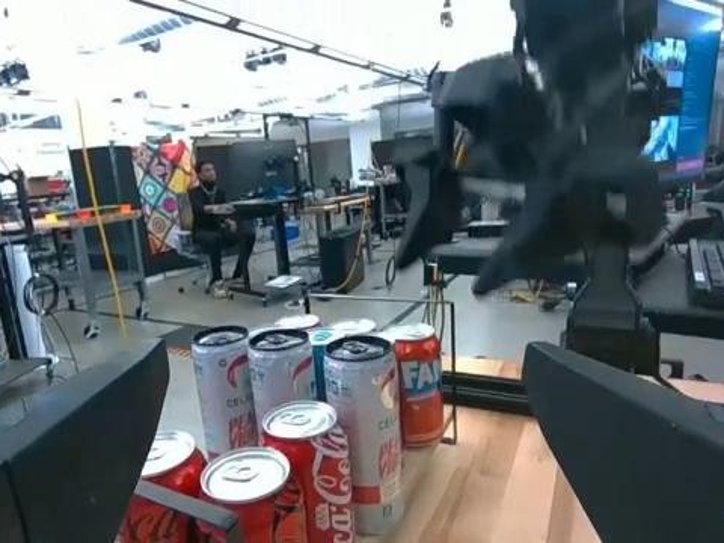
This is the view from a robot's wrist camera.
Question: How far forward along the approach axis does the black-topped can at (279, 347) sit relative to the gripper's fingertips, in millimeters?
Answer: I'd say 273 millimeters.

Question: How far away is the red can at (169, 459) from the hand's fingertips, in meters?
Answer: approx 0.252 meters

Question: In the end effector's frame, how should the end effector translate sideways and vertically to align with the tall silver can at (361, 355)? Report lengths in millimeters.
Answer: It's 35 millimeters right and 136 millimeters down.

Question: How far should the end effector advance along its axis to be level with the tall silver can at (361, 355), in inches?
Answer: Roughly 9.7 inches ahead of the tips.

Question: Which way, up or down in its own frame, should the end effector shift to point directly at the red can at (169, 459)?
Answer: Go down.

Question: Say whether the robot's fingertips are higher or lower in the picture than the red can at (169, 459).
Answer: The robot's fingertips are higher in the picture.

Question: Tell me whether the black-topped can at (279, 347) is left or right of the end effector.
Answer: For the black-topped can at (279, 347), it's left.

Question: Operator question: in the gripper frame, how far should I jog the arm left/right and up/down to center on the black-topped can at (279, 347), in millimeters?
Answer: You'd move 31 millimeters left and 144 millimeters down.

